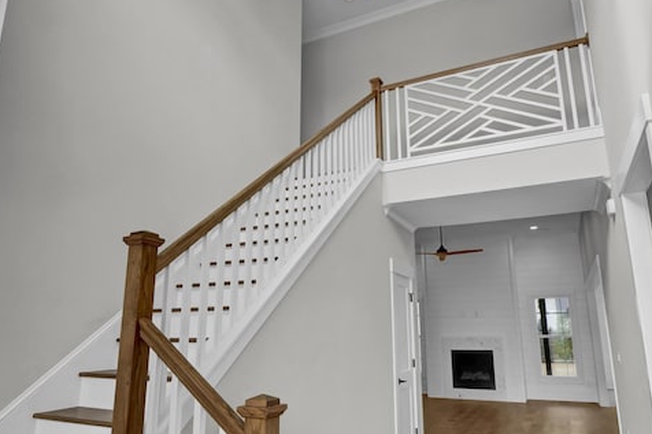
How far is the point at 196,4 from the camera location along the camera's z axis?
4674 millimetres

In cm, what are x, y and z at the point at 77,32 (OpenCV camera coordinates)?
(-178, -132, 336)

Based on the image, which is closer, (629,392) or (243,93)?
(629,392)

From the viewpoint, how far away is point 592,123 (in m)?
4.04

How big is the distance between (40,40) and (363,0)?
5364 mm

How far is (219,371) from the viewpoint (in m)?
2.28

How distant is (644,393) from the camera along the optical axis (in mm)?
3251

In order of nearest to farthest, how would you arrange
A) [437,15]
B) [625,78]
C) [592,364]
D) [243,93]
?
[625,78] < [243,93] < [437,15] < [592,364]

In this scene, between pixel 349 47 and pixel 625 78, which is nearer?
pixel 625 78

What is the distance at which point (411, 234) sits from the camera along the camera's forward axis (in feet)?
18.5

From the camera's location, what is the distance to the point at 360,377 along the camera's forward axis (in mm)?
3755

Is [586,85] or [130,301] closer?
[130,301]

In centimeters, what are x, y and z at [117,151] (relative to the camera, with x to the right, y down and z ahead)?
(-158, -50, 353)

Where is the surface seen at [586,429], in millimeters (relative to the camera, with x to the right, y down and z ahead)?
(3768, 3067, 6529)

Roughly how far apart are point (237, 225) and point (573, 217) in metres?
7.93

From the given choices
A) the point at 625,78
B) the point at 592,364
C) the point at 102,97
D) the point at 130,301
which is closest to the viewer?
the point at 130,301

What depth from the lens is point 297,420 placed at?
113 inches

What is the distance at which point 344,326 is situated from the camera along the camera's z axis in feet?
11.8

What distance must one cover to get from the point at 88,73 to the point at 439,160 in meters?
3.10

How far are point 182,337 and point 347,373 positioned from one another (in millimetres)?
1734

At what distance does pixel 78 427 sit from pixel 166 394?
78cm

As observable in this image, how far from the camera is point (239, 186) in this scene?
487 cm

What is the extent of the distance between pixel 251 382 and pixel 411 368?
2962 millimetres
